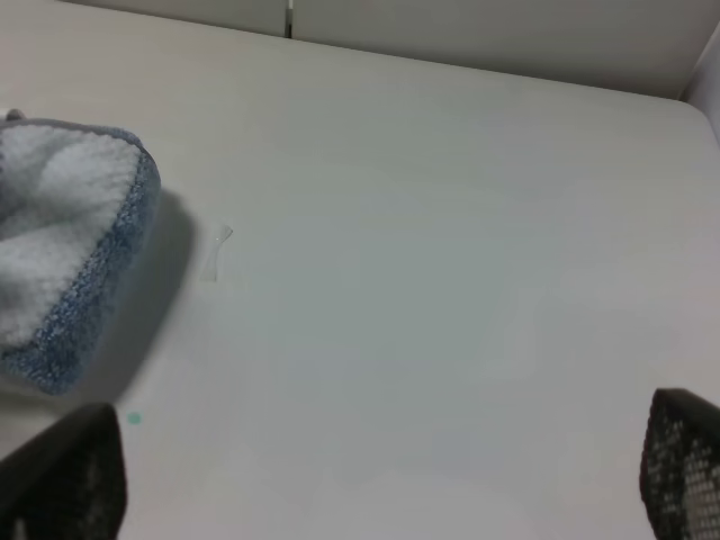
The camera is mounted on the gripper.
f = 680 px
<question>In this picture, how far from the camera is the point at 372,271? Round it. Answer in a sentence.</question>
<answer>I'd estimate 49 cm.</answer>
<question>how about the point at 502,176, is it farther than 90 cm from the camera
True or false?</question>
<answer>false</answer>
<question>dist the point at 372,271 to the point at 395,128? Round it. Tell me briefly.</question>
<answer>Estimated: 16 cm.</answer>
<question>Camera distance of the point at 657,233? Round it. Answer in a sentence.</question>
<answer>The depth is 55 cm.</answer>
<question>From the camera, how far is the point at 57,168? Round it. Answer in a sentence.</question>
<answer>The camera is 41 cm from the point at 57,168.</answer>
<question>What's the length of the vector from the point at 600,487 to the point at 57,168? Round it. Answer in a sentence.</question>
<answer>It comes to 37 cm.</answer>
